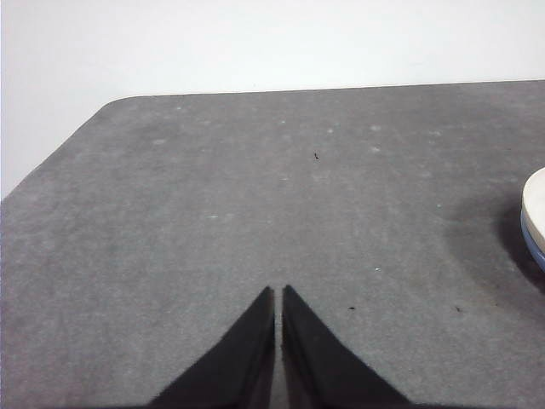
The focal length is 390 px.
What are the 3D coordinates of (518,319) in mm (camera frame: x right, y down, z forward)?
(160, 76, 260)

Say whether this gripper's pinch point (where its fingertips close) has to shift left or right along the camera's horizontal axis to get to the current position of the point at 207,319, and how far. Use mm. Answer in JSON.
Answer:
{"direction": "left", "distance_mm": 51}

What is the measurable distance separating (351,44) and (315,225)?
0.439 metres

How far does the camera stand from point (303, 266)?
12.23 inches

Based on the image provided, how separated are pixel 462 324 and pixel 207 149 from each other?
36.3 centimetres

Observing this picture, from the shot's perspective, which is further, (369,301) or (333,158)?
(333,158)

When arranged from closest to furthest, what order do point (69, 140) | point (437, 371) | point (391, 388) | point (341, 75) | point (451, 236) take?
point (391, 388) < point (437, 371) < point (451, 236) < point (69, 140) < point (341, 75)

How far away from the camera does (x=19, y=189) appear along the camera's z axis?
0.430 metres

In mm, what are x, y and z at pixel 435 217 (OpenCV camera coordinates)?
(146, 12, 361)

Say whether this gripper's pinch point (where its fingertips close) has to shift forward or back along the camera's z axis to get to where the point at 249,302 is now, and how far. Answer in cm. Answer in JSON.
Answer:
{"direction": "forward", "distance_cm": 15.6}

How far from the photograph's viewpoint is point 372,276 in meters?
0.298

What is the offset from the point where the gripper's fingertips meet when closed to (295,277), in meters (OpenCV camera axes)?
(0.012, 0.026, 0.176)

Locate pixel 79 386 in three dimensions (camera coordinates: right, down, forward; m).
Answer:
(-0.117, 0.107, 0.228)

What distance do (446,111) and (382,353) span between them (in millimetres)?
466

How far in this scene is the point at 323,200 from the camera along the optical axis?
392 millimetres

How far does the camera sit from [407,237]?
337 millimetres

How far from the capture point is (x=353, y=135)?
530 mm

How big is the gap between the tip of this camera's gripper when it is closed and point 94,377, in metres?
0.173

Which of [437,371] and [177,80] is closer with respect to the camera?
[437,371]

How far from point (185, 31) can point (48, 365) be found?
1.847 ft

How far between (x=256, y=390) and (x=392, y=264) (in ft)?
0.793

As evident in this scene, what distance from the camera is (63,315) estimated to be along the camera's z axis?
0.900ft

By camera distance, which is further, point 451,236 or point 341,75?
point 341,75

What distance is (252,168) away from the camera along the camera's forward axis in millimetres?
458

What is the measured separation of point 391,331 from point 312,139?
320 millimetres

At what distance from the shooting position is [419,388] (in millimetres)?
221

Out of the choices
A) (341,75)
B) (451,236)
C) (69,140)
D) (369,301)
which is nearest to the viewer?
(369,301)
